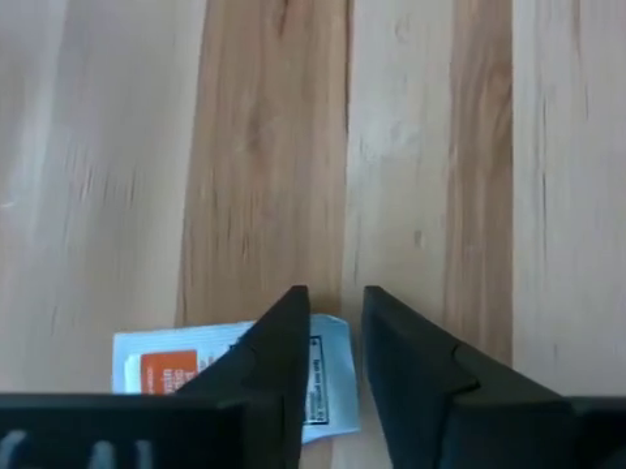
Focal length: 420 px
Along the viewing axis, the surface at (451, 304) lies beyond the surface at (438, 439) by 26 mm.
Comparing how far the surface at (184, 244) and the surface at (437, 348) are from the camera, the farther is the surface at (184, 244).
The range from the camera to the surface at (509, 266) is 88 mm.
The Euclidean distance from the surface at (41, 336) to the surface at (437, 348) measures 90 mm.
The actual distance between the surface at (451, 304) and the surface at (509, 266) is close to 14 mm.
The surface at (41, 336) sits 98 mm from the camera.
